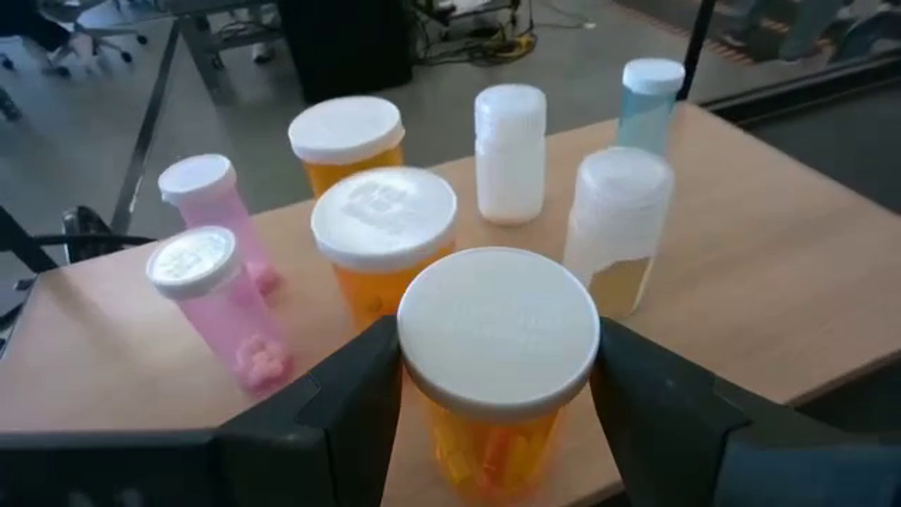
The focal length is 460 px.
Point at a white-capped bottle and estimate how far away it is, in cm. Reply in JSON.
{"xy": [511, 104], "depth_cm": 19.7}
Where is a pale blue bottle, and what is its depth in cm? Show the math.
Pixel: (652, 75)
Opposite edges: (624, 98), (672, 109)
Size in pixels = √((672 - 624)² + (109 - 98)²) = 49 px
Actual size ≈ 2.3 cm
Distance from the camera = focal length × actual size / size in pixels = 460 × 2.3 / 49 = 21.6 cm
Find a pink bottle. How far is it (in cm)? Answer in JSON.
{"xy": [199, 182], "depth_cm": 17.2}
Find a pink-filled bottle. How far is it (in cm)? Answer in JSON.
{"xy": [194, 266], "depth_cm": 13.3}
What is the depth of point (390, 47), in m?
2.340
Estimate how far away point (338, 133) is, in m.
0.177
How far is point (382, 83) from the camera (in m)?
2.451
